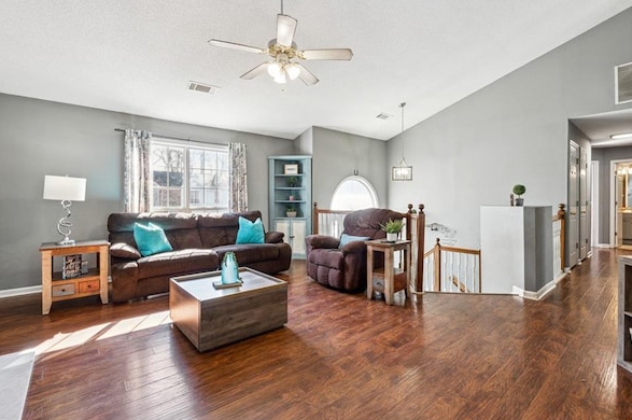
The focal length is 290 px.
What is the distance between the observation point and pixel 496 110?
18.1ft

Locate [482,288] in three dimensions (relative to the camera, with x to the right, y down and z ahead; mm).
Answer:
(2483, 1162, 4291)

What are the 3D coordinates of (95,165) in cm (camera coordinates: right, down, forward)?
(-323, -65, 437)

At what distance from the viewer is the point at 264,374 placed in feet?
6.55

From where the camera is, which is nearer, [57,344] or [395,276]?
[57,344]

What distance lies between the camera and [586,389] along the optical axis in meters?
1.78

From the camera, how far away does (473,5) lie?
133 inches

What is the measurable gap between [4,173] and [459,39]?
6118 mm

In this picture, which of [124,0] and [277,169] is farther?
[277,169]

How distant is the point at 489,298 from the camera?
11.5 ft

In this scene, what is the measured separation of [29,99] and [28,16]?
170 centimetres

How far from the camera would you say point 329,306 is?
10.8ft

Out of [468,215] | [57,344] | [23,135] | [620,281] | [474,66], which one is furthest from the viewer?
[468,215]

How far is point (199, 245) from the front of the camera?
4717mm

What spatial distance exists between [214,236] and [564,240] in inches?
226

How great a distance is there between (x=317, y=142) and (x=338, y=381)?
4970 millimetres

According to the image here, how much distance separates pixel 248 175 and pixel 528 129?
5206 millimetres

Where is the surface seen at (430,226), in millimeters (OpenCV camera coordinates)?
(2649, 391, 6730)

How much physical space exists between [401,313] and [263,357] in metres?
1.53

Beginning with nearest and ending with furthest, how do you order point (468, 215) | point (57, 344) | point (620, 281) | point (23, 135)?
point (620, 281), point (57, 344), point (23, 135), point (468, 215)

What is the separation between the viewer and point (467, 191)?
6.03m

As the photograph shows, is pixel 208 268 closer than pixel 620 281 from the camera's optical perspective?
No

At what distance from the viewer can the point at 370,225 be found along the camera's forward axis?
4187 millimetres
